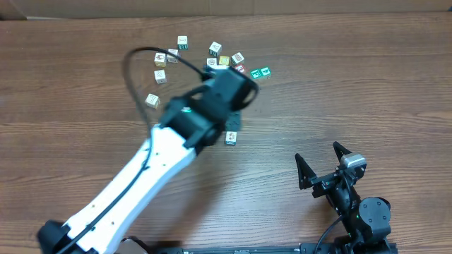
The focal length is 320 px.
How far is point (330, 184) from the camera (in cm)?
67.7
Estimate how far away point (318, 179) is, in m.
0.679
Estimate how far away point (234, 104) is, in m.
0.519
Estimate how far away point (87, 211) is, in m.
0.401
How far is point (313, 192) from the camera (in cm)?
71.4
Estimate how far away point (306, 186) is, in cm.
68.9
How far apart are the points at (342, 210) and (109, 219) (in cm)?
48.6
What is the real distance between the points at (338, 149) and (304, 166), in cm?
11.5
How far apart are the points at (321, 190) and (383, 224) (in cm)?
13.4
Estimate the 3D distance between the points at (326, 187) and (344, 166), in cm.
11.1
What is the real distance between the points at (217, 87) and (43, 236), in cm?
30.5
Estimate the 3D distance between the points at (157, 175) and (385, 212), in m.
0.423
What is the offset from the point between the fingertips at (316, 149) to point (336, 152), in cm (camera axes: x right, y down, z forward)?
5.2, 0.7, 1.1
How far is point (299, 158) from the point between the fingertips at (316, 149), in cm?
5.4
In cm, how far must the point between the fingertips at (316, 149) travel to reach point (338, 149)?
5.6
